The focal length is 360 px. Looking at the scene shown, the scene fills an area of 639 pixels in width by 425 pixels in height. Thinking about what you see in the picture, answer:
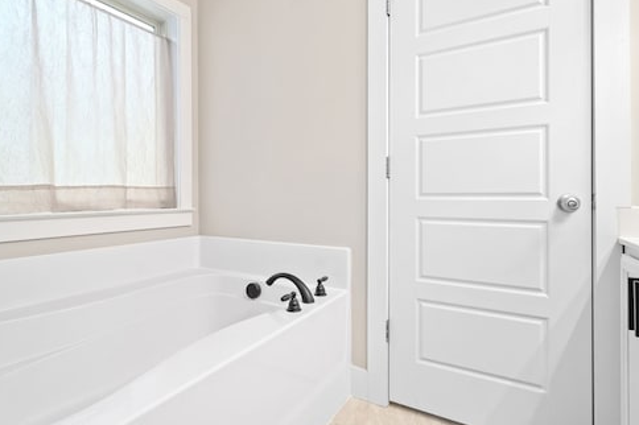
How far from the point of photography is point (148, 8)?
1997 millimetres

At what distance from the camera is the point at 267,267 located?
6.60 ft

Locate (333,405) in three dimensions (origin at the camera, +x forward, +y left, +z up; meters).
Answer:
(1.66, -0.05, -0.87)

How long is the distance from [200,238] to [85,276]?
2.47 ft

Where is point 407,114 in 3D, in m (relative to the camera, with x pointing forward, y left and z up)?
(1.70, -0.39, 0.45)

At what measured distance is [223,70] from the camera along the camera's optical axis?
2.18 metres

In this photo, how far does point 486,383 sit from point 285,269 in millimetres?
1021

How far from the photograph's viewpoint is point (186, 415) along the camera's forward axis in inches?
34.0

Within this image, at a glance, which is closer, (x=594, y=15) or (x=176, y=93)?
(x=594, y=15)

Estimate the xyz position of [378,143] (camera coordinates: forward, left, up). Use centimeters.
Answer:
(175, -27, 33)

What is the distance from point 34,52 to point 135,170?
0.70 metres

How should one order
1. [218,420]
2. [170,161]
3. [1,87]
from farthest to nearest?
[170,161] > [1,87] > [218,420]

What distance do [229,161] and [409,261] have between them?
1194 mm

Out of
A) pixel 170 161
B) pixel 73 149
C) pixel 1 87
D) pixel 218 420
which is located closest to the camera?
pixel 218 420

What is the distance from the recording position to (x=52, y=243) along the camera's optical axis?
150cm

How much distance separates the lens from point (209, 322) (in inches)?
76.1

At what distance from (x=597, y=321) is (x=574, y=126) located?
711mm

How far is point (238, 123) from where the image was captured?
2132 mm

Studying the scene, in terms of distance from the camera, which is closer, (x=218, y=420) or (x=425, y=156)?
(x=218, y=420)

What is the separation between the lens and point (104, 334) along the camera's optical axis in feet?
4.71

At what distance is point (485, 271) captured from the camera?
1.58 meters

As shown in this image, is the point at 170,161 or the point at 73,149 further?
the point at 170,161

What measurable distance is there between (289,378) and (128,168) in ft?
4.54
